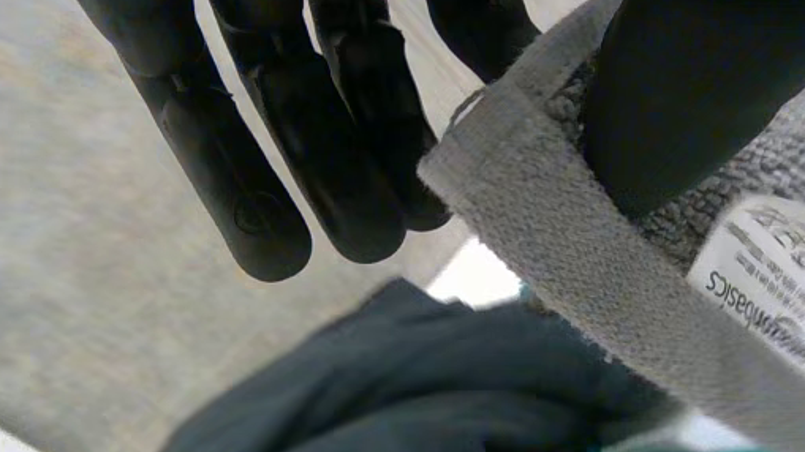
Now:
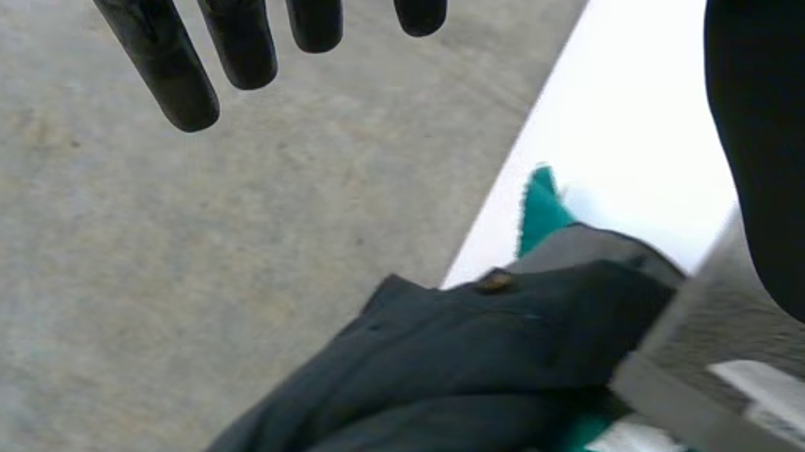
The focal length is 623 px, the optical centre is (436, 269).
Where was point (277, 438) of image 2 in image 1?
[340, 397]
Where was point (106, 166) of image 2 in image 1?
[137, 100]
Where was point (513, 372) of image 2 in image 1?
[563, 384]
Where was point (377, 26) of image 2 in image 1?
[426, 43]
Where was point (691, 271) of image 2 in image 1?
hidden
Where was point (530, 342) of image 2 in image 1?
[580, 362]
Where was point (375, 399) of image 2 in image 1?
[443, 381]
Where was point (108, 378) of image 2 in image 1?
[78, 307]
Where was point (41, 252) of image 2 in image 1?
[47, 165]
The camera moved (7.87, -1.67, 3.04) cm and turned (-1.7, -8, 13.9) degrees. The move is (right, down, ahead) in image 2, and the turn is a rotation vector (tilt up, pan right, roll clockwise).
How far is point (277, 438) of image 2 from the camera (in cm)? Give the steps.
Match in image 1: (340, 397)
Lens distortion: small
With the camera's turn undone = (340, 397) rotated by (1.7, 8, -13.9) degrees = (458, 386)
Parallax in x = 458 - 277 = 181 px
Pixels from centre = 458 - 436 = 22 px
Depth = (focal length * move right - pixels from centre * move ahead) / parallax = (623 * 7.87 - 22 * 3.04) / 181 = (4903.01 - 66.88) / 181 = 4836.13 / 181 = 26.7 cm
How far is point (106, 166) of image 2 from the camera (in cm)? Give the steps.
Match in image 1: (137, 100)
Lens distortion: small
With the camera's turn undone = (137, 100) rotated by (1.7, 8, -13.9) degrees = (204, 154)
Parallax in x = 204 - 106 = 98 px
Pixels from centre = 204 - 436 = -232 px
Depth = (focal length * move right - pixels from centre * move ahead) / parallax = (623 * 7.87 - (-232) * 3.04) / 98 = (4903.01 - (-705.28)) / 98 = 5608.29 / 98 = 57.2 cm
